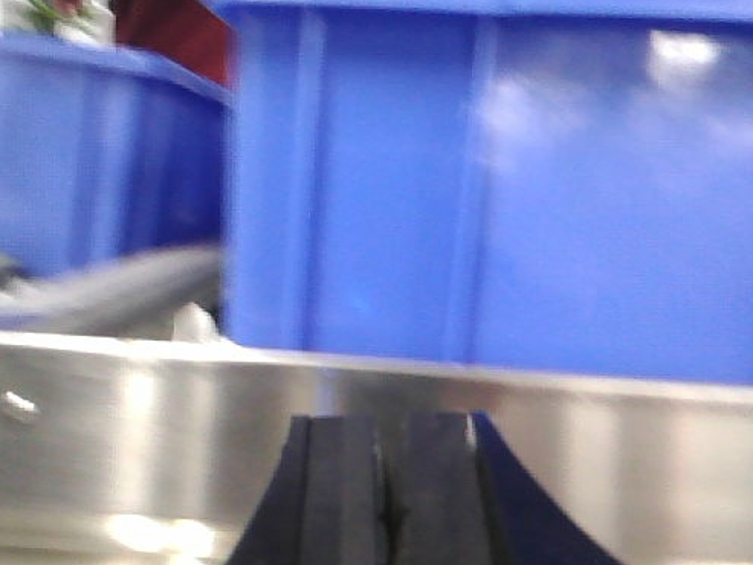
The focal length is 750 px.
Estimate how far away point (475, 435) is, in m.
0.11
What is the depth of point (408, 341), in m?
0.30
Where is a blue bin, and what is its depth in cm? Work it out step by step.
Location: (63, 156)
Endpoints: (32, 274), (65, 44)
Apparent span = √((65 − 32)² + (274 − 44)²) = 232 px
Actual span ≈ 15.9 cm
Depth = focal length × actual span ÷ apparent span = 750 × 15.9 ÷ 232 = 51.4 cm
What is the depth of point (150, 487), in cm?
28.1
